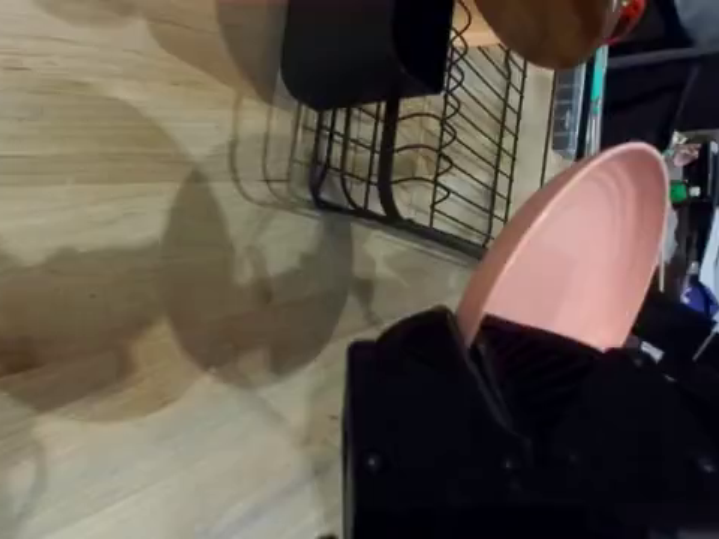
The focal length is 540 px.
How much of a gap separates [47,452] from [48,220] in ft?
0.39

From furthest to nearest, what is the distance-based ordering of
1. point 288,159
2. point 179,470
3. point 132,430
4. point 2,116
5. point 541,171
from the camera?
point 541,171
point 288,159
point 179,470
point 132,430
point 2,116

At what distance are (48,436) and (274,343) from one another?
16.4 cm

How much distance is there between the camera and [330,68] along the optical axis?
315 millimetres

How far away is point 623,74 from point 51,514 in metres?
2.28

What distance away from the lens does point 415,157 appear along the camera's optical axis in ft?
1.76

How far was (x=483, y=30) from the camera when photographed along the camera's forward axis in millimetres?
533

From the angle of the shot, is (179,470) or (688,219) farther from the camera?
(688,219)

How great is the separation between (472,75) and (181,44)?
0.39 m

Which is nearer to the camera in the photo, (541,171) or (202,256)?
(202,256)

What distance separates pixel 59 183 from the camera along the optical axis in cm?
27.0

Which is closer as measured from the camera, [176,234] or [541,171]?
[176,234]

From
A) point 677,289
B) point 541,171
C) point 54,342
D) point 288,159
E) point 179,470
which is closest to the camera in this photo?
point 54,342

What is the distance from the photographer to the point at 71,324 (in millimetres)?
280

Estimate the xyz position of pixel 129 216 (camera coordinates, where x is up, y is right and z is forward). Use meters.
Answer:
(0.030, -0.130, 0.302)

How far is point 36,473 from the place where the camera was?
0.27 m

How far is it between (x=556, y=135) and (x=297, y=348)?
2.007 feet

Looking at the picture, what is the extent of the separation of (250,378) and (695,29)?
2237 millimetres

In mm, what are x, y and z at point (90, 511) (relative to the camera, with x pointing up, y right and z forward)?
(-134, -149, 295)

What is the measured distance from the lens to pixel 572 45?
0.759 ft

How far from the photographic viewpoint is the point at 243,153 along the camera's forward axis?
365 millimetres

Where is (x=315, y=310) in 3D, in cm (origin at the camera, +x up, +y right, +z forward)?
(-3.3, -3.6, 43.7)

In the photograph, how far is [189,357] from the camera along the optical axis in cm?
34.2
